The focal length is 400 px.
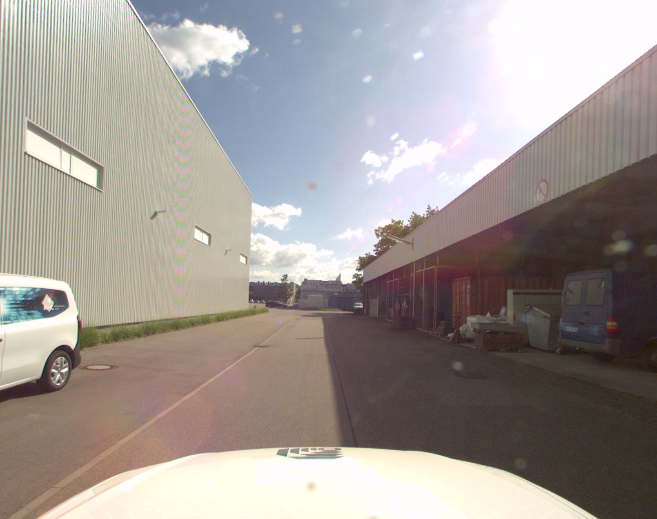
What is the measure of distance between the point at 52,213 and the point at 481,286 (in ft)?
52.8

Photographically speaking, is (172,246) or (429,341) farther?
(172,246)

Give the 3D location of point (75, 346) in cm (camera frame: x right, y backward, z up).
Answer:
(-434, -640, -147)

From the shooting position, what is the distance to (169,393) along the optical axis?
6316 millimetres

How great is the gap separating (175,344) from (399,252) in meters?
18.0

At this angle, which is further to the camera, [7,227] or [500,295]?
[500,295]

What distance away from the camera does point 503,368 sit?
9224 mm

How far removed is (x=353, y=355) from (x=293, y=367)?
249 cm

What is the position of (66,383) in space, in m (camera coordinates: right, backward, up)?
(-4.32, -6.09, -2.01)

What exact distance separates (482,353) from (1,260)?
14.0 meters

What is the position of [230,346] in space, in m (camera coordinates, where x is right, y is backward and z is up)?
(-3.43, -13.30, -3.00)

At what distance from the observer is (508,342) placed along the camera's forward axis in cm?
1233

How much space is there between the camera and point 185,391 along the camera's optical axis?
21.2ft

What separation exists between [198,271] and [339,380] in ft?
76.7

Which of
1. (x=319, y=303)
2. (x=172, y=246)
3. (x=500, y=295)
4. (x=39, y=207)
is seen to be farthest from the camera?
(x=319, y=303)

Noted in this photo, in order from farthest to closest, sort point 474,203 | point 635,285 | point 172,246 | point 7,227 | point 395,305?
point 395,305 → point 172,246 → point 474,203 → point 7,227 → point 635,285

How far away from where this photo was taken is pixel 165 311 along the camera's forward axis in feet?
73.3

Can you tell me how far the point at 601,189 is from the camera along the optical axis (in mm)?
12015

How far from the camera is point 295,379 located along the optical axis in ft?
25.0

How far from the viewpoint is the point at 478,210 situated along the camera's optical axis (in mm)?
14066

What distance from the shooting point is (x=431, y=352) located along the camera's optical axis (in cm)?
1220

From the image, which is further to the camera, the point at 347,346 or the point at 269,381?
the point at 347,346

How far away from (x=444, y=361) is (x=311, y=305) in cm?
6712
